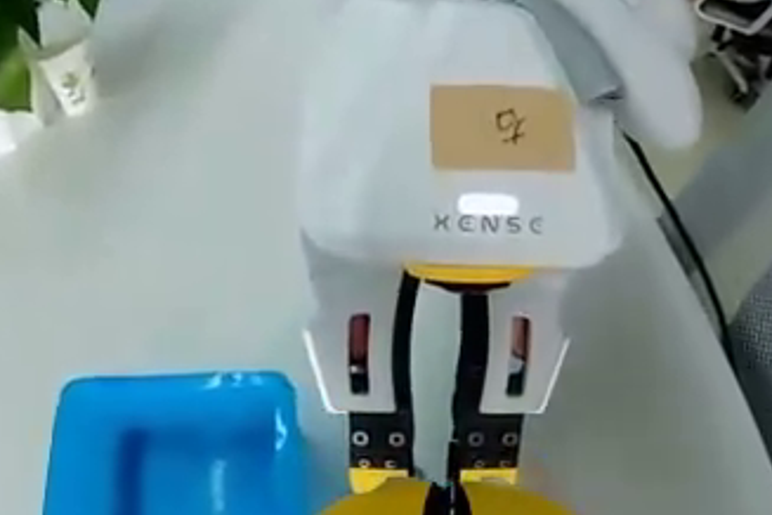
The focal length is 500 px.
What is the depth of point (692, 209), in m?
0.32
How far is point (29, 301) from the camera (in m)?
0.27
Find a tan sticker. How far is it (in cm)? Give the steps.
Pixel: (485, 126)
Edge pixels: (430, 128), (572, 128)
Apparent span = 572 − 430 = 142 px
True span ≈ 2.4 cm
Distance from the camera = focal length × true span / apparent span = 500 × 2.4 / 142 = 8.5 cm
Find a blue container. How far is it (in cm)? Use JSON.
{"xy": [175, 509], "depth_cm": 19.7}
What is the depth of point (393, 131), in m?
0.08
